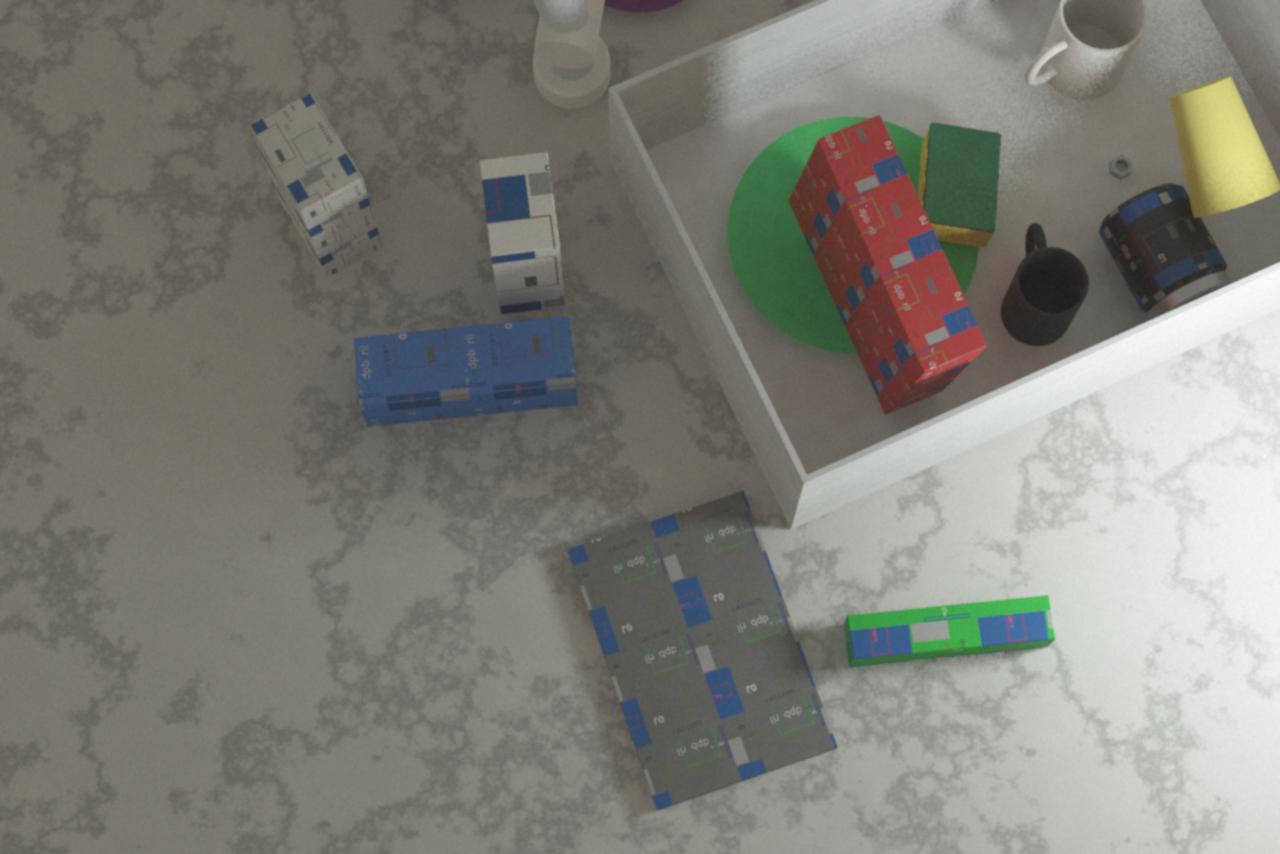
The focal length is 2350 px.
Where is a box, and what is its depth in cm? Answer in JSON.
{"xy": [465, 371], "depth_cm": 212.4}
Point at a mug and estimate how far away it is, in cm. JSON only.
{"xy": [1043, 292], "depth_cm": 221.3}
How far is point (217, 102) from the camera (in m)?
2.272
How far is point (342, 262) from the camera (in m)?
2.209
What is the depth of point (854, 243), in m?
2.045
